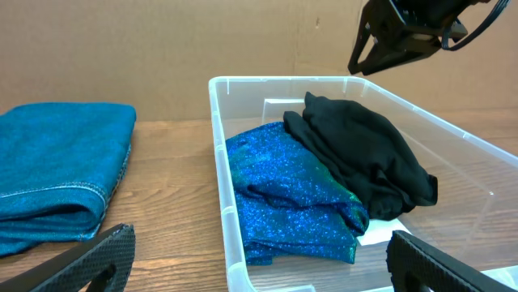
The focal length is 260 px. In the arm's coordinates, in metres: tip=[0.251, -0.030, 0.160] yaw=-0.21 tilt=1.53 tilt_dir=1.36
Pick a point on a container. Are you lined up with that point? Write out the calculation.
Container: pixel (468, 226)
Where the gripper would land if lowered vertically: below the picture
Gap right in the picture ≈ 0.250 m
Gap up in the picture ≈ 0.155 m
Picture right, in the arm's axes = (cos(yaw), sin(yaw)) = (cos(-0.21), sin(-0.21)) = (0.978, -0.208)
Picture up, in the arm's axes = (-sin(yaw), cos(yaw)) = (0.208, 0.978)
Move = gap right * picture right + gap up * picture up = 0.250 * (0.978, -0.208) + 0.155 * (0.208, 0.978) = (0.277, 0.100) m
Goal = tip + move = (0.251, -0.030) + (0.277, 0.100) = (0.528, 0.070) m
Length of the move = sqrt(0.277^2 + 0.100^2) = 0.294 m
Lined up (within 0.02 m)? 0.294 >= 0.02, so no
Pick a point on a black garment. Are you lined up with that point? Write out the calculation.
Black garment: pixel (351, 137)
Where the gripper would land if lowered vertically: below the picture
Gap right in the picture ≈ 0.125 m
Gap up in the picture ≈ 0.245 m
Picture right, in the arm's axes = (cos(yaw), sin(yaw)) = (cos(-0.21), sin(-0.21)) = (0.978, -0.208)
Picture up, in the arm's axes = (-sin(yaw), cos(yaw)) = (0.208, 0.978)
Move = gap right * picture right + gap up * picture up = 0.125 * (0.978, -0.208) + 0.245 * (0.208, 0.978) = (0.173, 0.214) m
Goal = tip + move = (0.251, -0.030) + (0.173, 0.214) = (0.424, 0.184) m
Length of the move = sqrt(0.173^2 + 0.214^2) = 0.275 m
Lined up (within 0.02 m)? 0.275 >= 0.02, so no
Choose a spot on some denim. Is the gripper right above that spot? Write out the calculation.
Denim: pixel (65, 140)
Where the gripper would land if lowered vertically: below the picture
Gap right in the picture ≈ -0.281 m
Gap up in the picture ≈ 0.270 m
Picture right, in the arm's axes = (cos(yaw), sin(yaw)) = (cos(-0.21), sin(-0.21)) = (0.978, -0.208)
Picture up, in the arm's axes = (-sin(yaw), cos(yaw)) = (0.208, 0.978)
Move = gap right * picture right + gap up * picture up = -0.281 * (0.978, -0.208) + 0.270 * (0.208, 0.978) = (-0.219, 0.323) m
Goal = tip + move = (0.251, -0.030) + (-0.219, 0.323) = (0.032, 0.293) m
Length of the move = sqrt((-0.219)^2 + 0.323^2) = 0.390 m
Lined up (within 0.02 m)? 0.390 >= 0.02, so no
